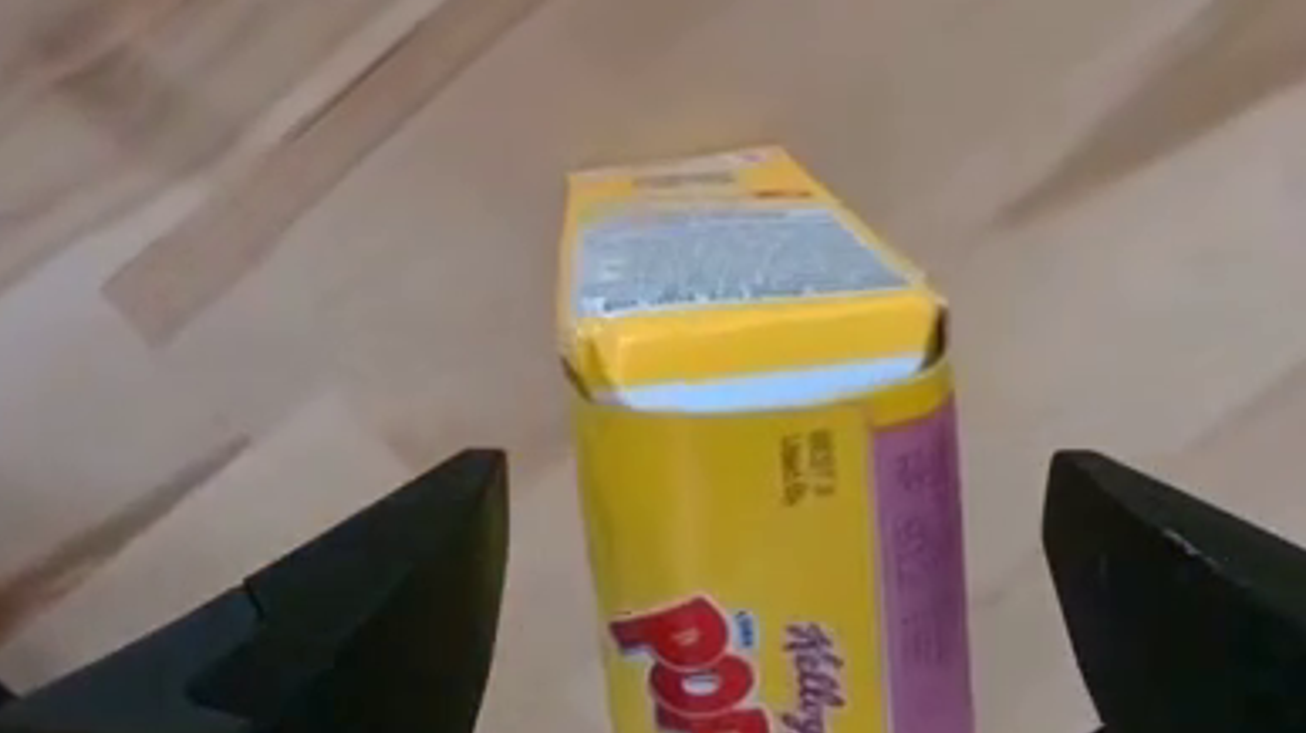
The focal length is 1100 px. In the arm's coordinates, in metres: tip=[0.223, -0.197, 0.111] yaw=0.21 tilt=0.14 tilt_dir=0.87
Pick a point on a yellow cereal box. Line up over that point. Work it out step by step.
Yellow cereal box: at (747, 322)
Going straight down, the gripper lands at: (793, 504)
Gap right in the picture ~ -0.004 m
Gap up in the picture ~ 0.017 m
Picture right, in the arm's axes = (cos(yaw), sin(yaw)) = (cos(0.21), sin(0.21)) = (0.978, 0.208)
Picture up, in the arm's axes = (-sin(yaw), cos(yaw)) = (-0.208, 0.978)
Move = gap right * picture right + gap up * picture up = -0.004 * (0.978, 0.208) + 0.017 * (-0.208, 0.978) = (-0.007, 0.016) m
Target = tip + move = (0.223, -0.197) + (-0.007, 0.016) = (0.216, -0.181) m
Length of the move = sqrt((-0.007)**2 + 0.016**2) = 0.017 m
Lined up before the move (within 0.02 m)? 0.017 < 0.02, so yes
